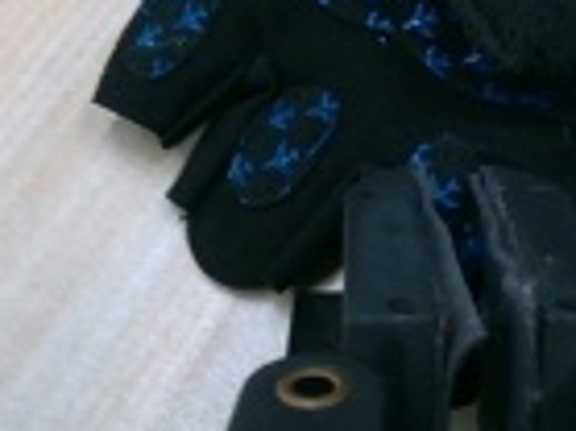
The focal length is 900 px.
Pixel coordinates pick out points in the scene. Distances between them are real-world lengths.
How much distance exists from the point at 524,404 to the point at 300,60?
0.054 metres

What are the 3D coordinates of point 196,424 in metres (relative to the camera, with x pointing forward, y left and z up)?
(0.112, 0.011, -0.025)

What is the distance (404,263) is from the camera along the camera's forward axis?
3.12 inches

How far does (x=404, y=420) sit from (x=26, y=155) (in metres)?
0.080

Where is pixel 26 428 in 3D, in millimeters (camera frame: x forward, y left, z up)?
(115, 32, -26)

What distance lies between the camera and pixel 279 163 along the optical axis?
104 mm

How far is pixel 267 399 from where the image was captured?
64 mm

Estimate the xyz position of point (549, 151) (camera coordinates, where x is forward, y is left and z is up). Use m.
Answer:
(0.096, -0.029, 0.007)

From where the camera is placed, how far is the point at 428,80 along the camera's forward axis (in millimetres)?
103

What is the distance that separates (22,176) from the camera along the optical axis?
0.429 ft

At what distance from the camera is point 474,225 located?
0.303ft

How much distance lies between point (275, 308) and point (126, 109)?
0.034 meters

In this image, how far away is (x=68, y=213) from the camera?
127 millimetres

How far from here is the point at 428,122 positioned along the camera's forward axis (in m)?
0.101

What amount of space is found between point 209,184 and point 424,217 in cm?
4.0

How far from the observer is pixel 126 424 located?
0.372 ft

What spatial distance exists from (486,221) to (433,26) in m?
0.028
